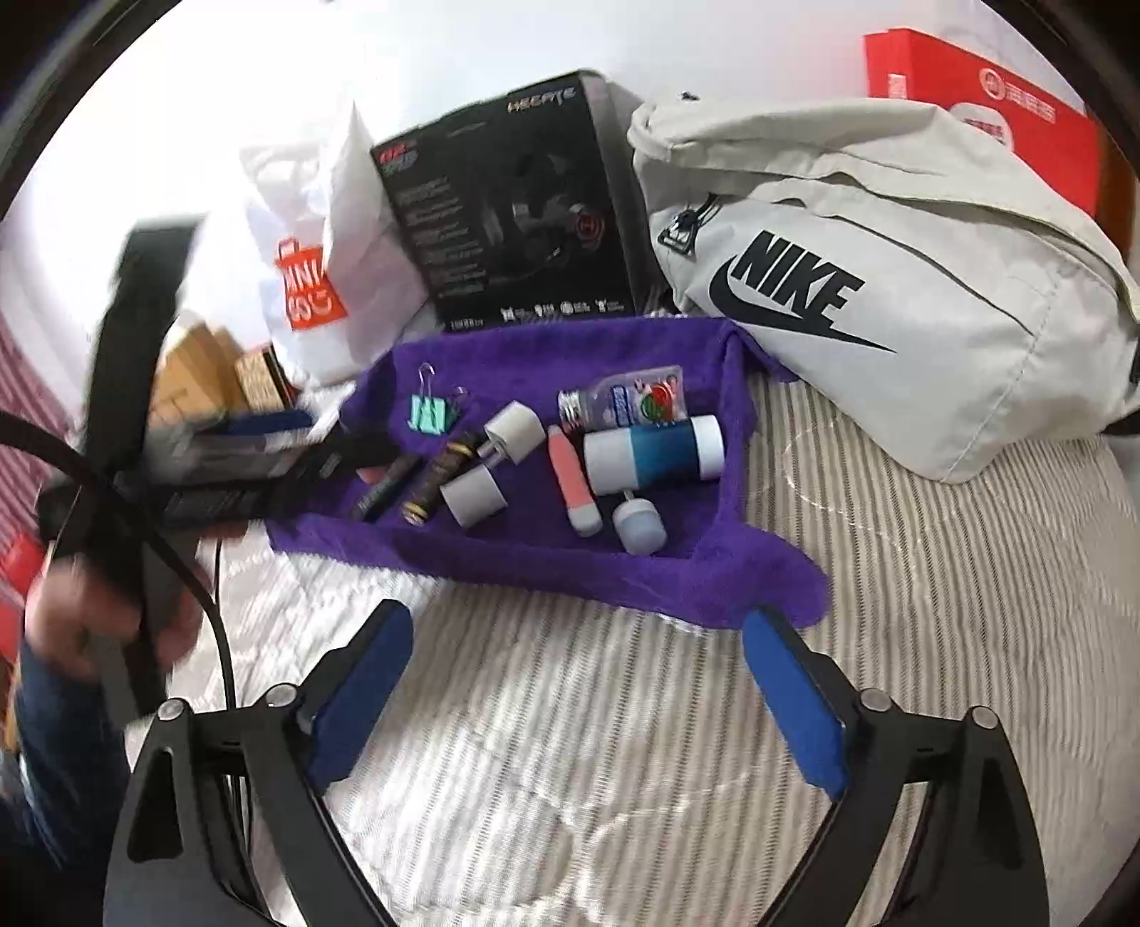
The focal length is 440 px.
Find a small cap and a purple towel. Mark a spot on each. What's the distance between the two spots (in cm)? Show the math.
Small cap: at (639, 526), depth ≈ 21.7 cm
Purple towel: at (718, 567), depth ≈ 17.7 cm
Gap in the image plane ≈ 3.2 cm
Depth gap = 21.7 - 17.7 = 4.0 cm
Straight-line distance = √(gap in the image plane² + depth gap²) = √(3.2² + 4.0²) = 5.1 cm
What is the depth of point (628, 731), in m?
0.177
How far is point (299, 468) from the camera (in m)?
0.129
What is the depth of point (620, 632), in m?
0.209
